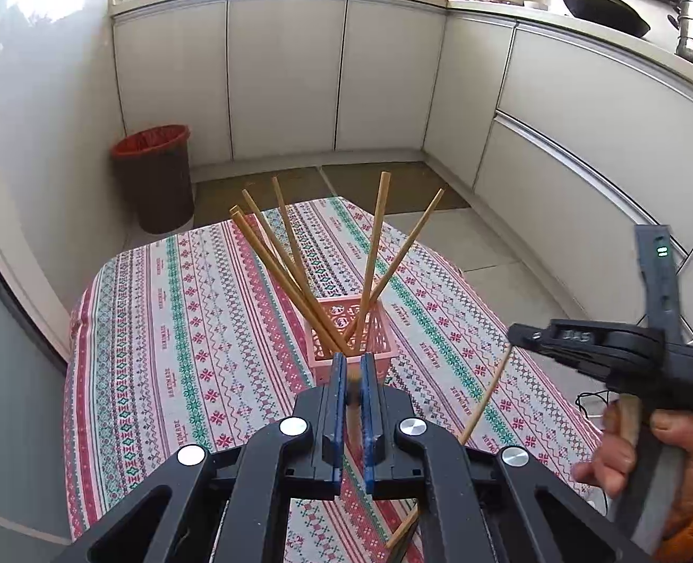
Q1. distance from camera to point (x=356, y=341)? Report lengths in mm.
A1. Point (x=356, y=341) sits about 332mm away.

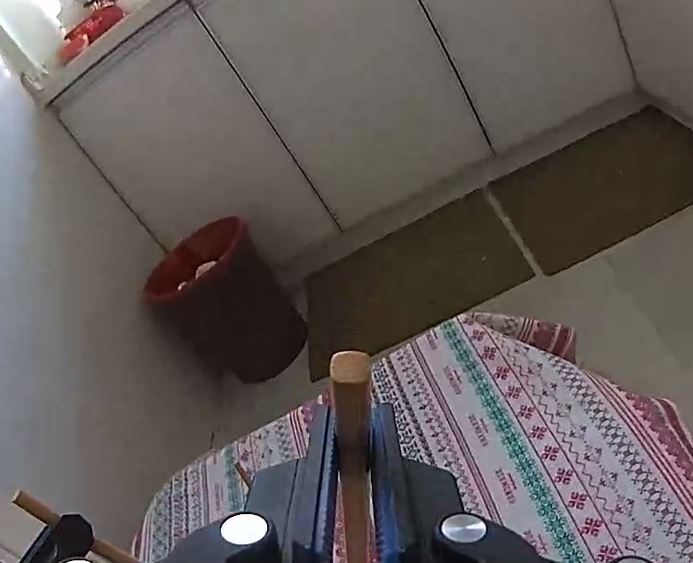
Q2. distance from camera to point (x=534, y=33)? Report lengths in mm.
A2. Point (x=534, y=33) sits about 1073mm away.

